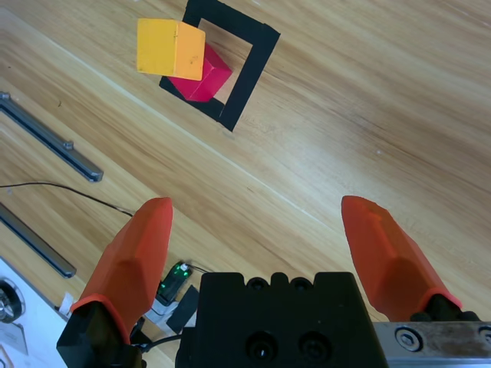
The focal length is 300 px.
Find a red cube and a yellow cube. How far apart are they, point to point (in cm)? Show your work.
Red cube: at (198, 91), depth ≈ 27.6 cm
Yellow cube: at (171, 45), depth ≈ 22.6 cm
Gap in the image plane ≈ 2.3 cm
Depth gap = 27.6 - 22.6 = 5.0 cm
Straight-line distance = sqrt(gap in the image plane^2 + depth gap^2) = sqrt(2.3^2 + 5.0^2) = 5.5 cm
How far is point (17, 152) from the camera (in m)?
0.462
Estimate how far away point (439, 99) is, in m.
0.235
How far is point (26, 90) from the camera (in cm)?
42.0
